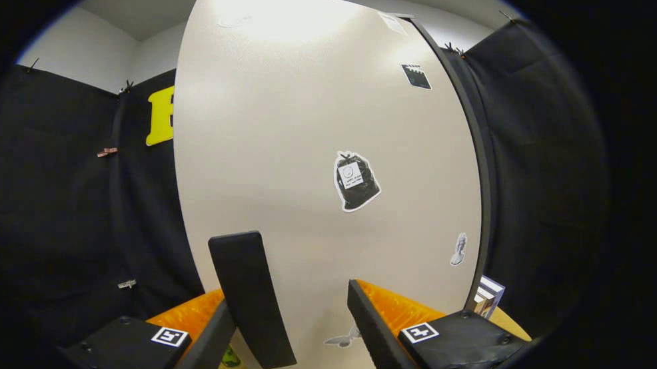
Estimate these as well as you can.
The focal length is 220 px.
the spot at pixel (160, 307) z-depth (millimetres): 580
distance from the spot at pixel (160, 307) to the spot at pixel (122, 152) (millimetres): 805
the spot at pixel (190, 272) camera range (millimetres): 647
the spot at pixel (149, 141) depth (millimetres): 644
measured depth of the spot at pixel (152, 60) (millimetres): 667
